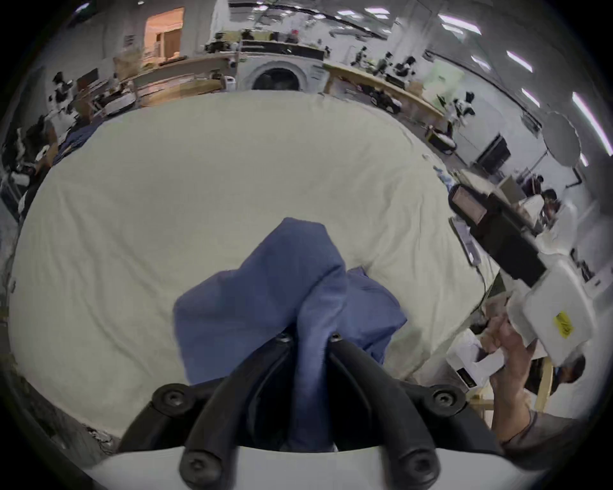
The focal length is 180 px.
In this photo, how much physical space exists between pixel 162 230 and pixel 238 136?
0.978 feet

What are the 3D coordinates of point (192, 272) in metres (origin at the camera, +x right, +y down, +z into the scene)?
(-0.153, 0.036, 0.213)

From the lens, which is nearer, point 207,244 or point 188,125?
point 207,244

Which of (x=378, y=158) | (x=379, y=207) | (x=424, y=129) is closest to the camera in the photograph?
(x=379, y=207)

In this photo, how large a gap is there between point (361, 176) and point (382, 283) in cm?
25.9

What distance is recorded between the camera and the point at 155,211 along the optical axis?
0.235 meters

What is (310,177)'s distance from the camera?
0.354 meters

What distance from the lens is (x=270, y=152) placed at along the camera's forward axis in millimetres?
369

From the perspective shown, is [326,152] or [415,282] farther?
[326,152]

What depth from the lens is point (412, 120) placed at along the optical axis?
10.782 ft

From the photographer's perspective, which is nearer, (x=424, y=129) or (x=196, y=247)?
(x=196, y=247)

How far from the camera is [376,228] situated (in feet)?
1.083

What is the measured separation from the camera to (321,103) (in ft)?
2.098

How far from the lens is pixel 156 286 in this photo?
18.7 cm

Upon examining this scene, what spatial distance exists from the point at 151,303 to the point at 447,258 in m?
0.566

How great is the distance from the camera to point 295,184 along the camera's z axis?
0.334 metres

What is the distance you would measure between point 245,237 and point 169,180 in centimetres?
21.1

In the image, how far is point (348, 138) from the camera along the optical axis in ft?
1.620

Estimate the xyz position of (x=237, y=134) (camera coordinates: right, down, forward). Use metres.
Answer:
(-0.176, -0.283, 0.385)

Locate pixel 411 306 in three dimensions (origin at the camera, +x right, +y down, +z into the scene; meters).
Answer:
(0.178, 0.104, 0.266)

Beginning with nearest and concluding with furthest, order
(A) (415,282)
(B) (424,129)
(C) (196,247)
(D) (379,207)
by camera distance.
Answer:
1. (C) (196,247)
2. (A) (415,282)
3. (D) (379,207)
4. (B) (424,129)

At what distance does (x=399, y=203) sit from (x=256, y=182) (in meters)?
0.323

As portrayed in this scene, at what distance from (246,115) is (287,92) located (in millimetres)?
397
